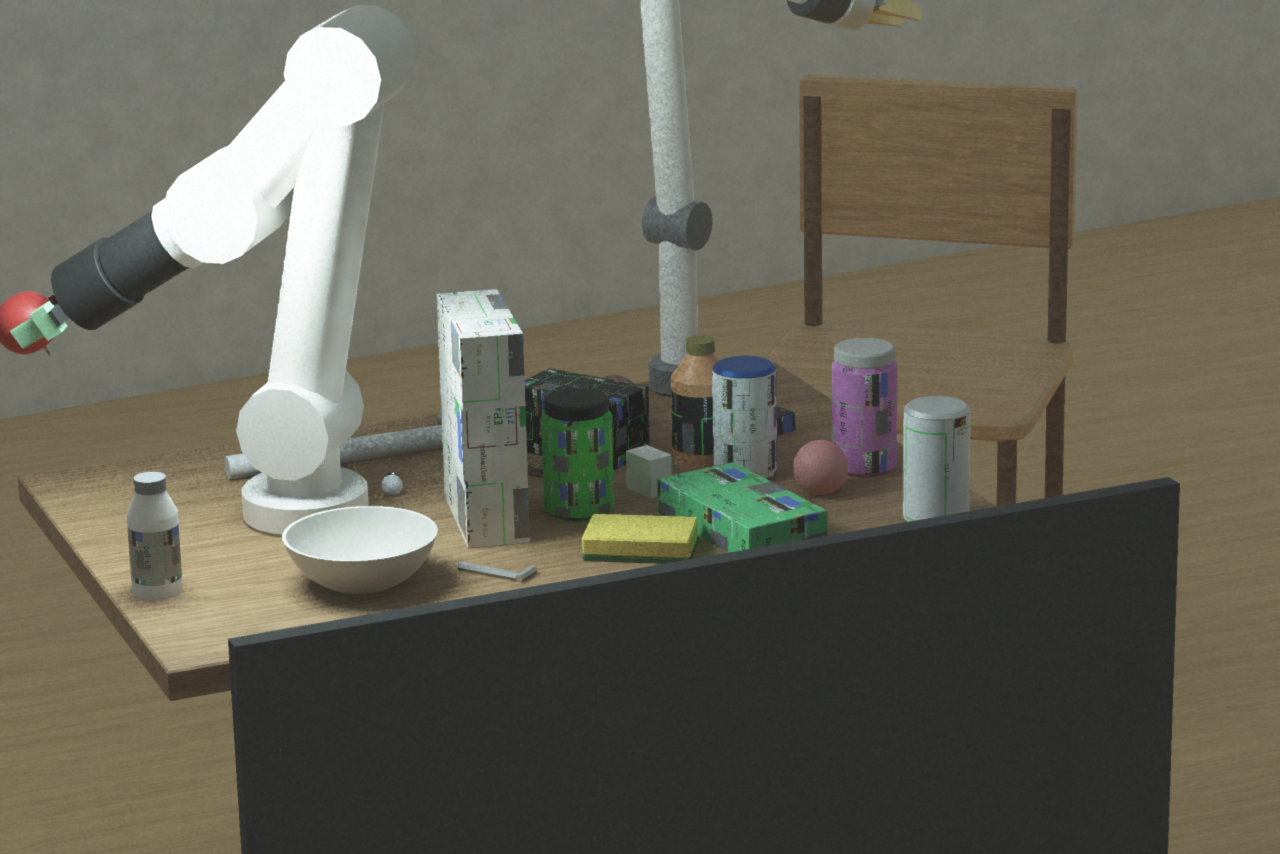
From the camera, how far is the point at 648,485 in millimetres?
3547

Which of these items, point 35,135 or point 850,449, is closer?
point 850,449

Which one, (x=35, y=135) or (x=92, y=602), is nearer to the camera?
(x=92, y=602)

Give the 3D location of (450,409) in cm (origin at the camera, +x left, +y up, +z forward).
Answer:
(19.0, 1.8, 346.3)

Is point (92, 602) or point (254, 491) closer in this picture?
point (254, 491)

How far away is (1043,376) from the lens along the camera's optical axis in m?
5.070

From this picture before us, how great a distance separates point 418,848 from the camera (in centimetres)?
298.0

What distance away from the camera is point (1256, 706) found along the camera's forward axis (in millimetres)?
5059

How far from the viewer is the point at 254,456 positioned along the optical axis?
345.2 centimetres

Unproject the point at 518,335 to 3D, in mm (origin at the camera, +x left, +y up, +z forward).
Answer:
(118, 89, 3362)

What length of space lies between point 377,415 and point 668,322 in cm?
261.4

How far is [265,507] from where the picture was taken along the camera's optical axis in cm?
345.8

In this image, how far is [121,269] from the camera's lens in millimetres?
3444

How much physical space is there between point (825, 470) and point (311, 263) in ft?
1.854

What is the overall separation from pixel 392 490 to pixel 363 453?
0.383ft

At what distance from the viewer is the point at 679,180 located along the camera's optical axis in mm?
3784

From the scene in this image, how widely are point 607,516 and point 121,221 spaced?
3.180 metres
